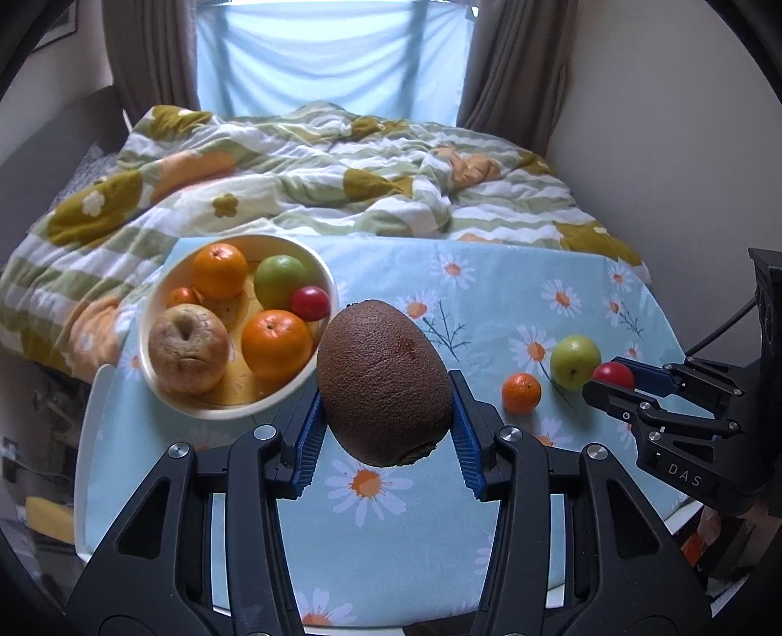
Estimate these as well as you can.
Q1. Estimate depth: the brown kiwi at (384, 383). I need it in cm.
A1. Looks like 9.3 cm.

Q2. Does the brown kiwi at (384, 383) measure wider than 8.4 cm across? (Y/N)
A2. N.

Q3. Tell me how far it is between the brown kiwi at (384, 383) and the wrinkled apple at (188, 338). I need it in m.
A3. Roughly 0.174 m.

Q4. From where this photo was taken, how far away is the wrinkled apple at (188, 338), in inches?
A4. Roughly 7.3 in.

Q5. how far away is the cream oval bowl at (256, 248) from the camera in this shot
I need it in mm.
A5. Depth: 296 mm.

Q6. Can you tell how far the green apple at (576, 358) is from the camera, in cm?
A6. It's about 22.8 cm away.

